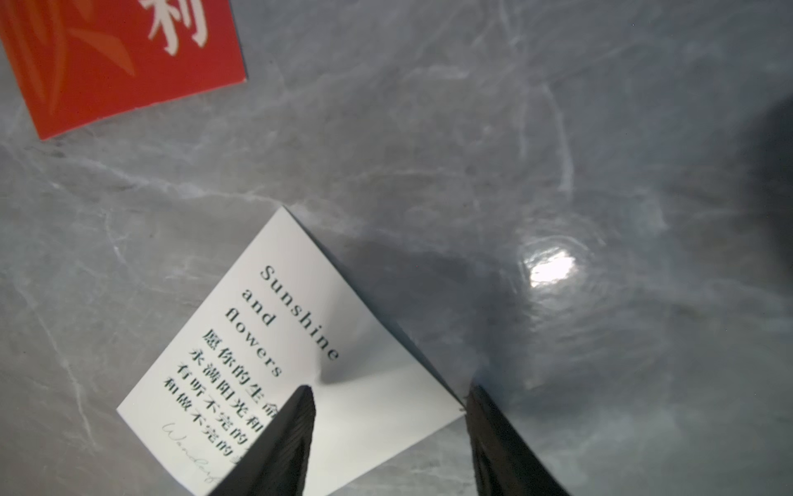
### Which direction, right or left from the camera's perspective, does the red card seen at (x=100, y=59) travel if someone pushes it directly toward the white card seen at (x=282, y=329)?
Right.

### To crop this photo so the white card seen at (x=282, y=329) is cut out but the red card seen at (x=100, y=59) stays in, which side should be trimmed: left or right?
Right.

